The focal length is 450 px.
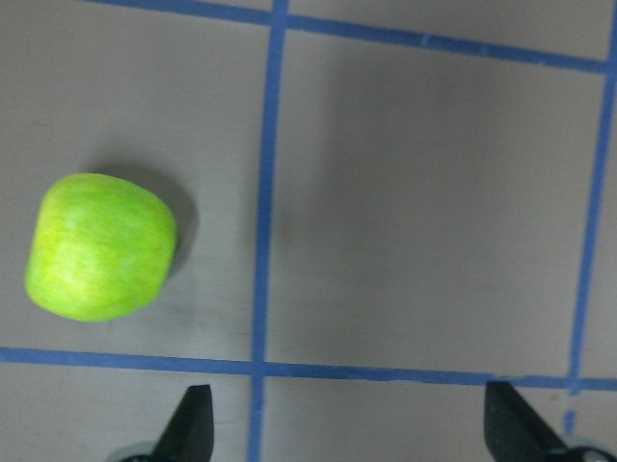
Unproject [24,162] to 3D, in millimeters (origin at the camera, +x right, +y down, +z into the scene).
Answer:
(-184, -45, 286)

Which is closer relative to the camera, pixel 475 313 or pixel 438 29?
pixel 438 29

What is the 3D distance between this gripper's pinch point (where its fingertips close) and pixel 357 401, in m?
0.18

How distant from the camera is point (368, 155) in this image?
0.31m

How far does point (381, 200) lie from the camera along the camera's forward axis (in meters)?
0.31

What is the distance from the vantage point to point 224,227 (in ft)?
1.00

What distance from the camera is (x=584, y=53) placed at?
12.36 inches

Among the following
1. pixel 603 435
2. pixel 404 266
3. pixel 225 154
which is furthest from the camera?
pixel 603 435

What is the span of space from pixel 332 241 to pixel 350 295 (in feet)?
0.14

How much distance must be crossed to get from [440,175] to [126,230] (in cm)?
20.8

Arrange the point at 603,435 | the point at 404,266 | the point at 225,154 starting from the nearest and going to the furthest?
the point at 225,154
the point at 404,266
the point at 603,435

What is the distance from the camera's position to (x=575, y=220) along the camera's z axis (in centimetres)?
33.0

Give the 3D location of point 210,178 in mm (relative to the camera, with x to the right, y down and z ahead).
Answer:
(-67, -36, 299)

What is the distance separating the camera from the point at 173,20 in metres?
0.28

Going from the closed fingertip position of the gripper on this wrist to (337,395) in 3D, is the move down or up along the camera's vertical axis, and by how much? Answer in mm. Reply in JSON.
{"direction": "down", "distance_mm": 61}

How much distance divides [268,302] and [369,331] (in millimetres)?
76

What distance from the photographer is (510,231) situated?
0.33m

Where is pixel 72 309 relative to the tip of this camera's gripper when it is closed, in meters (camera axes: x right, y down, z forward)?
(-0.138, -0.017, 0.075)

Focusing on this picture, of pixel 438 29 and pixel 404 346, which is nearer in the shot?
pixel 438 29

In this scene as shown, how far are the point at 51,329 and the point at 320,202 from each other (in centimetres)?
20.1

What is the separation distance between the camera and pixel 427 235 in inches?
12.58

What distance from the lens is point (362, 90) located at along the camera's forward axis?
0.30 meters

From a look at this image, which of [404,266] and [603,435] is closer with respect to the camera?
[404,266]

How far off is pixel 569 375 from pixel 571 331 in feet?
0.12

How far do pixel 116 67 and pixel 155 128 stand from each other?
4.4 centimetres

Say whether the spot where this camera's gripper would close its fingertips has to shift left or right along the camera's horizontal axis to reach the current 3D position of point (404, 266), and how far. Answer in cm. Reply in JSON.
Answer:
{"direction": "right", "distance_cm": 5.4}

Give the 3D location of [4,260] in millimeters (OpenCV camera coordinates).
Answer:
(-201, 18, 292)
